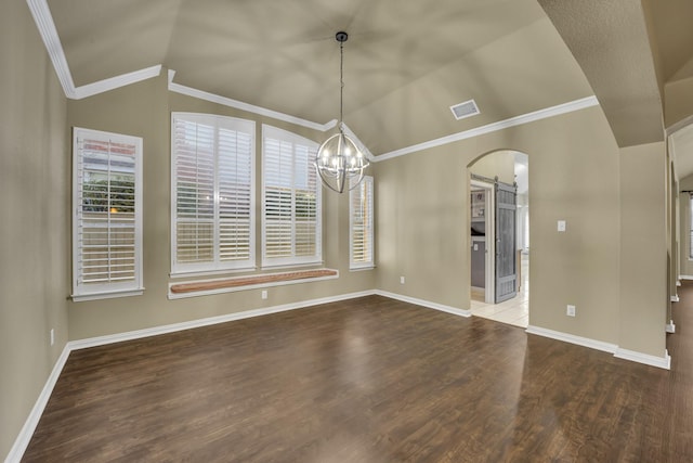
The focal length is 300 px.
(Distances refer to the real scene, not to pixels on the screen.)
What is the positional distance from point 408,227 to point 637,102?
3.59m

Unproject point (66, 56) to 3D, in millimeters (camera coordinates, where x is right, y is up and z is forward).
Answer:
(-2551, 1589, 2746)

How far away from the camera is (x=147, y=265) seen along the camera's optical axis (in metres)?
3.77

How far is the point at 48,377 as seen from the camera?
8.30ft

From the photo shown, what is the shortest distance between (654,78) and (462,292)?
3.39m

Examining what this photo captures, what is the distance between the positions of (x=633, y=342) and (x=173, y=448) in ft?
14.1

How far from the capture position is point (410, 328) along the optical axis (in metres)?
4.19

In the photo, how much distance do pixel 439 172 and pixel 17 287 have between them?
16.5ft

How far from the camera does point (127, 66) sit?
3.37 meters

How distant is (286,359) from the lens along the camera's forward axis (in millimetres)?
3205

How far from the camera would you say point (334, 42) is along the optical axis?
346cm

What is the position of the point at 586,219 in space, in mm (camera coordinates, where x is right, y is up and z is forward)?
(2807, 139, 3525)

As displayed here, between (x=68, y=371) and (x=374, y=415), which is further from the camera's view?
(x=68, y=371)

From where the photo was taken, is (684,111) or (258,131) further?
(258,131)

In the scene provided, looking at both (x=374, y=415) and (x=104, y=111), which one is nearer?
(x=374, y=415)

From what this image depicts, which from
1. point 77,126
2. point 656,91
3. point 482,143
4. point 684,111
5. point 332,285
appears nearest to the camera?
point 656,91

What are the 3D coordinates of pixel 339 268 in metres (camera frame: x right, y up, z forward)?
(-0.13, -0.70, 5.72)

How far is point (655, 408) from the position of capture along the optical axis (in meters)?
2.32

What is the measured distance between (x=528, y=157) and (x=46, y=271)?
17.6 feet

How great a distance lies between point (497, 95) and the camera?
3850 millimetres

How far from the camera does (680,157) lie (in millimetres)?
6340

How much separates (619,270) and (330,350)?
329 cm

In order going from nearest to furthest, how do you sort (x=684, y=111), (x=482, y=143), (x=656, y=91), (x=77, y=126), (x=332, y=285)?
(x=656, y=91), (x=684, y=111), (x=77, y=126), (x=482, y=143), (x=332, y=285)
